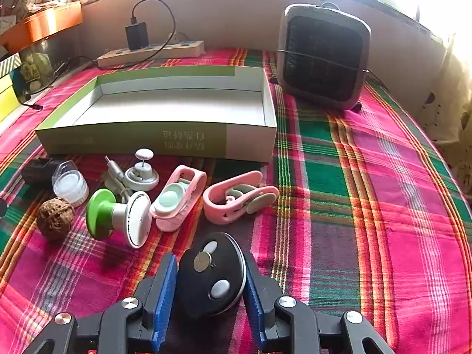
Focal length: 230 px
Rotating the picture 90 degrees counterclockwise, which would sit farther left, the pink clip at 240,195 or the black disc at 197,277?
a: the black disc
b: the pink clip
b
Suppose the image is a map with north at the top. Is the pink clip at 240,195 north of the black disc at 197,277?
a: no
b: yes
b
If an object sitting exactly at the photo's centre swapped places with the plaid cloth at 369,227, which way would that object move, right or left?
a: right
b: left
a
